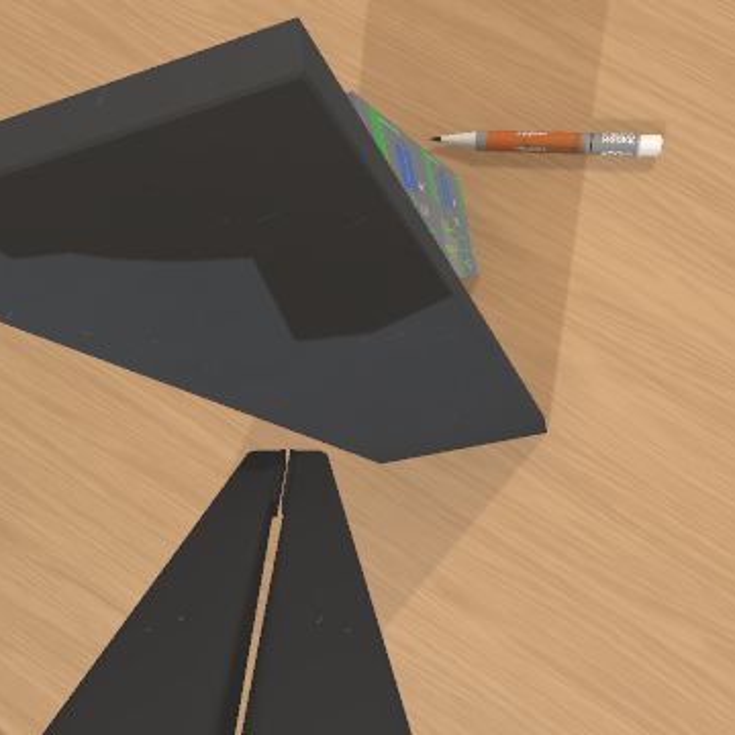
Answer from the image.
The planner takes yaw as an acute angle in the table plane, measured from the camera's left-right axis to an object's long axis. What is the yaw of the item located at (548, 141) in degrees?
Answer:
roughly 3°
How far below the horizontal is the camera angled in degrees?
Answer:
roughly 74°
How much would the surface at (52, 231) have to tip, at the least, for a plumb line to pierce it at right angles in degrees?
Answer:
roughly 69°
